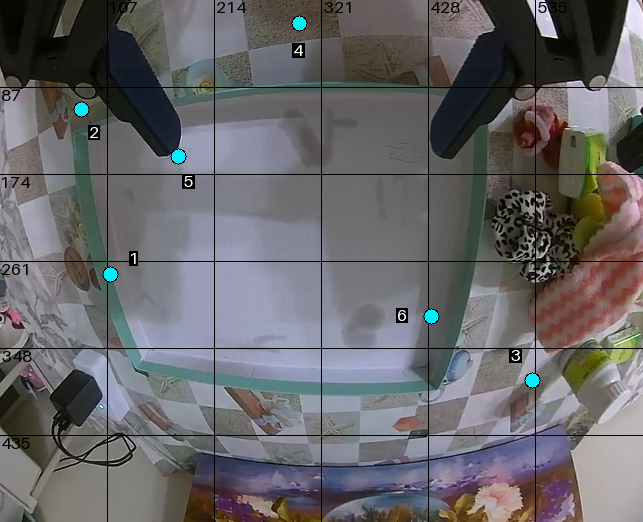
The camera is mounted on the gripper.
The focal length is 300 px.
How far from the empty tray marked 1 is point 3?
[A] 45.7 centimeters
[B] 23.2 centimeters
A
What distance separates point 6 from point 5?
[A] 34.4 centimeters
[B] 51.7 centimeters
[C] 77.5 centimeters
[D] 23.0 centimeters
D
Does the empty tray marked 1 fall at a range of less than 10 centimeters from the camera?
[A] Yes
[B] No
B
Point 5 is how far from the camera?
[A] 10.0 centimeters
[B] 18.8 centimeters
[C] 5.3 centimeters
B
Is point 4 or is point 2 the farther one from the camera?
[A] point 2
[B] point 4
A
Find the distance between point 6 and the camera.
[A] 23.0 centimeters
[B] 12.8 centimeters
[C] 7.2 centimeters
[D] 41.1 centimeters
A
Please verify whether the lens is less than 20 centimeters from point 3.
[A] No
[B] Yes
A
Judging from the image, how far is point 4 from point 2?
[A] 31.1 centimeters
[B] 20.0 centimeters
B
